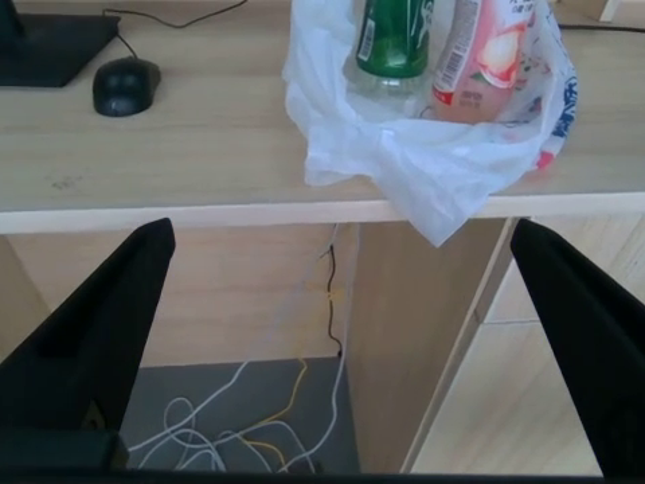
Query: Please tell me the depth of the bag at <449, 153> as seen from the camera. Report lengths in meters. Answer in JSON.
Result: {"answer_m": 0.271}
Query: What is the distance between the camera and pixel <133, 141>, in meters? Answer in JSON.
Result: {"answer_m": 0.344}
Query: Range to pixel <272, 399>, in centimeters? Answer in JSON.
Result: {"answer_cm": 112.5}
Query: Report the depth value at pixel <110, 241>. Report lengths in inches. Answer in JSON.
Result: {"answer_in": 34.5}
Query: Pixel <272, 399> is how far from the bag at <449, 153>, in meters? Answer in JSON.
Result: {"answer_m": 0.992}
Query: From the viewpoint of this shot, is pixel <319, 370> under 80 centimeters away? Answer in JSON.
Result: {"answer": false}
